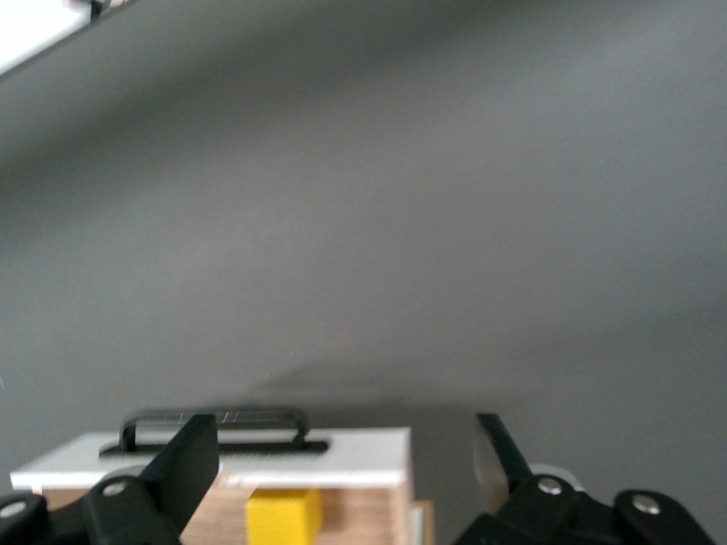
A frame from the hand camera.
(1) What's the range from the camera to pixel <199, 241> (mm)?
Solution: Roughly 496 mm
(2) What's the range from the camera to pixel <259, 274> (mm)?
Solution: Roughly 491 mm
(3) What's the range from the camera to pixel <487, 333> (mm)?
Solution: Roughly 471 mm
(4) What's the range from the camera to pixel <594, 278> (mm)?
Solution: Roughly 456 mm
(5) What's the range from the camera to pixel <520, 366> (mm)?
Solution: Roughly 469 mm
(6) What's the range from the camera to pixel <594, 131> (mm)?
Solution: Roughly 446 mm
